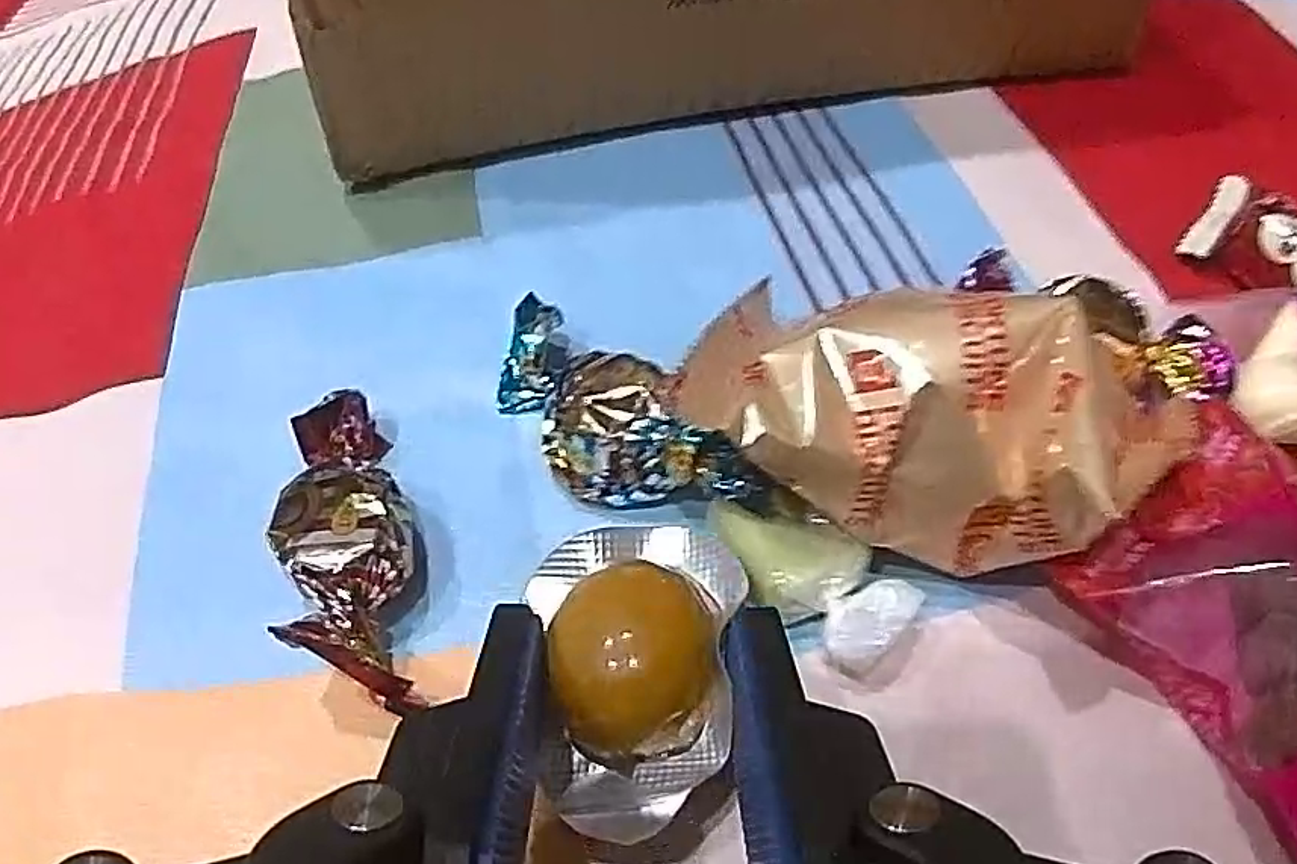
Hauling the gold biscuit packet at (967, 432) over to the round gold candy at (631, 630), which side of the gold biscuit packet at (967, 432) is the trailing side, right or left?
right

Would the gold biscuit packet at (967, 432) have to move rightward in the picture to reach its centre?
no

